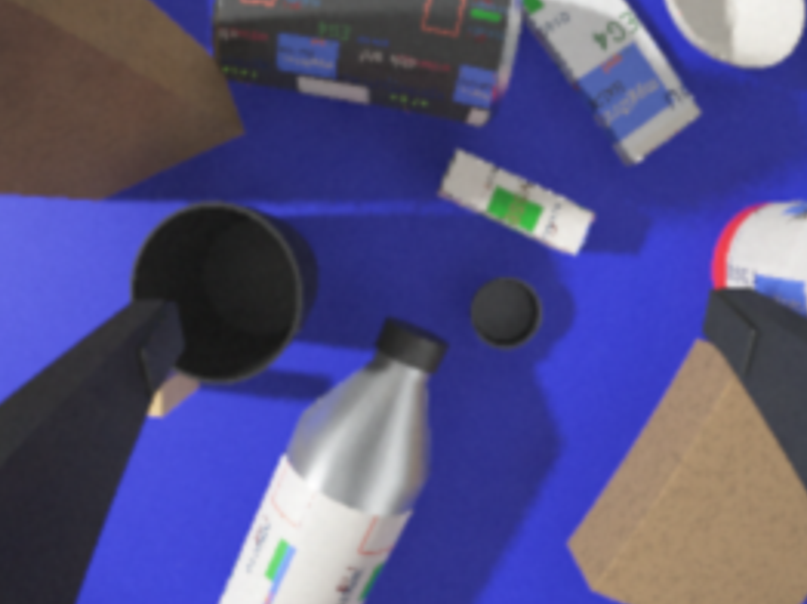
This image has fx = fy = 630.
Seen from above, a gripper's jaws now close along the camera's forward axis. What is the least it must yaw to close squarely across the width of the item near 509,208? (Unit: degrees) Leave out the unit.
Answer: 24
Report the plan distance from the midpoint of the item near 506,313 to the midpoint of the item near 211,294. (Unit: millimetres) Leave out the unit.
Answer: 118
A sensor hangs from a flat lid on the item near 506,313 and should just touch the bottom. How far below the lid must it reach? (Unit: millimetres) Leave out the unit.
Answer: 11
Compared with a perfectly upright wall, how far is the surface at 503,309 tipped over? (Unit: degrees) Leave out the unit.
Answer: 90
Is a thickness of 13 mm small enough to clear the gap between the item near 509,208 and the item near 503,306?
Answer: yes
